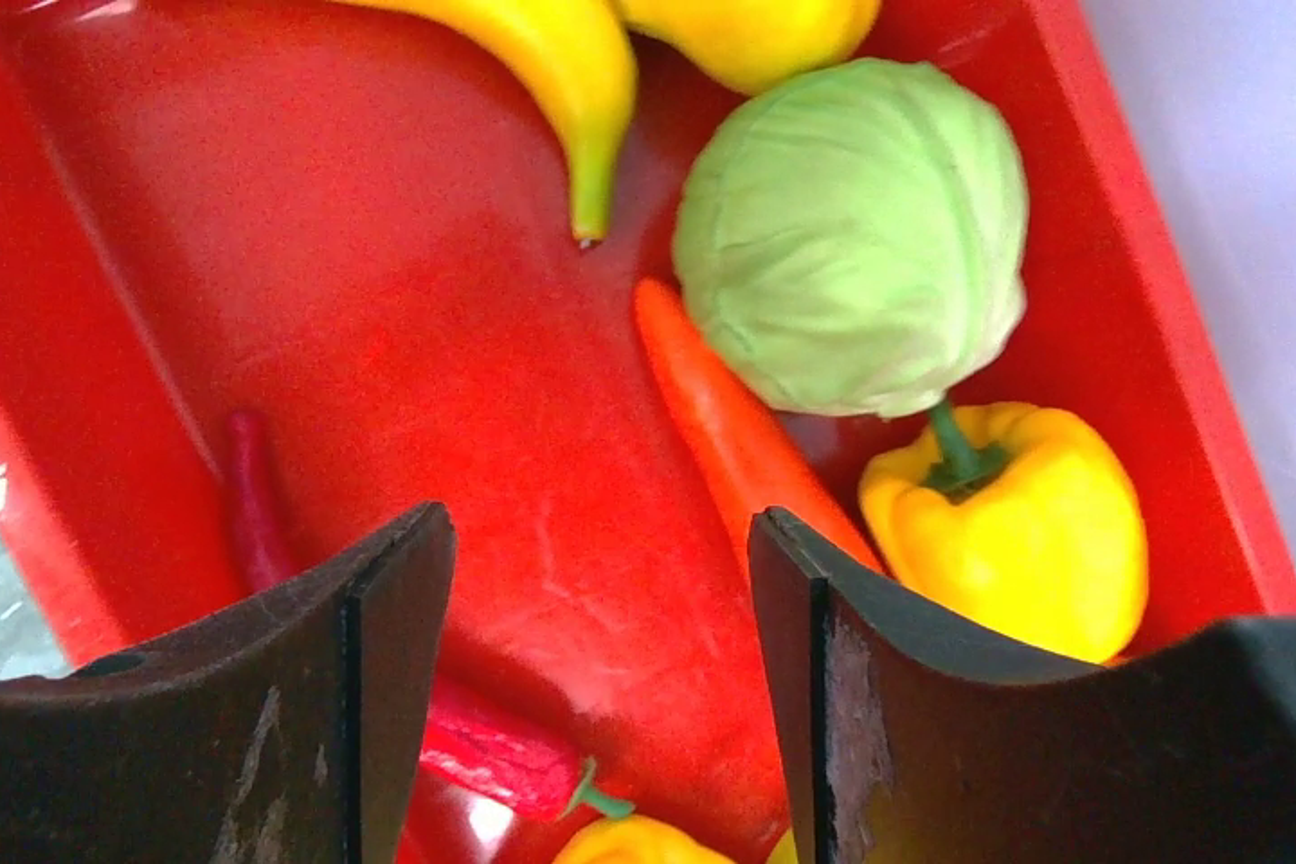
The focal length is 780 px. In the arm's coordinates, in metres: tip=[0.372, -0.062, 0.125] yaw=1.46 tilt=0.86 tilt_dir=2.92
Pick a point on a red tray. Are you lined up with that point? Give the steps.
Red tray: at (207, 207)
Spot straight below the gripper: (572, 477)
Offset right in the image ≈ -0.114 m
Offset up in the image ≈ 0.087 m
Image right, in the arm's axes = (cos(yaw), sin(yaw)) = (cos(1.46), sin(1.46)) = (0.111, 0.994)
Image up, in the arm's axes = (-sin(yaw), cos(yaw)) = (-0.994, 0.111)
Move = offset right × image right + offset up × image up = -0.114 × (0.111, 0.994) + 0.087 × (-0.994, 0.111) = (-0.099, -0.104) m
Target = tip + move = (0.372, -0.062) + (-0.099, -0.104) = (0.273, -0.166) m
Length of the move = √((-0.099)² + (-0.104)²) = 0.144 m
Lined up (within 0.02 m)? 0.144 ≥ 0.02, so no
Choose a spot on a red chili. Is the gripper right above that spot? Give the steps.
Red chili: at (488, 751)
Spot straight below the gripper: (572, 477)
Offset right in the image ≈ -0.027 m
Offset up in the image ≈ -0.081 m
Image right, in the arm's axes = (cos(yaw), sin(yaw)) = (cos(1.46), sin(1.46)) = (0.111, 0.994)
Image up, in the arm's axes = (-sin(yaw), cos(yaw)) = (-0.994, 0.111)
Move = offset right × image right + offset up × image up = -0.027 × (0.111, 0.994) + (-0.081) × (-0.994, 0.111) = (0.078, -0.036) m
Target = tip + move = (0.372, -0.062) + (0.078, -0.036) = (0.450, -0.098) m
Length of the move = √(0.078² + (-0.036)²) = 0.086 m
Lined up (within 0.02 m)? 0.086 ≥ 0.02, so no
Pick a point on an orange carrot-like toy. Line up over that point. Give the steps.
Orange carrot-like toy: at (758, 476)
Spot straight below the gripper: (572, 477)
Offset right in the image ≈ 0.056 m
Offset up in the image ≈ 0.002 m
Image right, in the arm's axes = (cos(yaw), sin(yaw)) = (cos(1.46), sin(1.46)) = (0.111, 0.994)
Image up, in the arm's axes = (-sin(yaw), cos(yaw)) = (-0.994, 0.111)
Move = offset right × image right + offset up × image up = 0.056 × (0.111, 0.994) + 0.002 × (-0.994, 0.111) = (0.004, 0.056) m
Target = tip + move = (0.372, -0.062) + (0.004, 0.056) = (0.376, -0.006) m
Length of the move = √(0.004² + 0.056²) = 0.056 m
Already lined up (within 0.02 m)? 0.056 ≥ 0.02, so no
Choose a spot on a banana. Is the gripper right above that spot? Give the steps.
Banana: at (558, 40)
Spot straight below the gripper: (572, 477)
Offset right in the image ≈ -0.004 m
Offset up in the image ≈ 0.129 m
Image right, in the arm's axes = (cos(yaw), sin(yaw)) = (cos(1.46), sin(1.46)) = (0.111, 0.994)
Image up, in the arm's axes = (-sin(yaw), cos(yaw)) = (-0.994, 0.111)
Move = offset right × image right + offset up × image up = -0.004 × (0.111, 0.994) + 0.129 × (-0.994, 0.111) = (-0.129, 0.010) m
Target = tip + move = (0.372, -0.062) + (-0.129, 0.010) = (0.243, -0.052) m
Length of the move = √((-0.129)² + 0.010²) = 0.129 m
Lined up (within 0.02 m)? 0.129 ≥ 0.02, so no
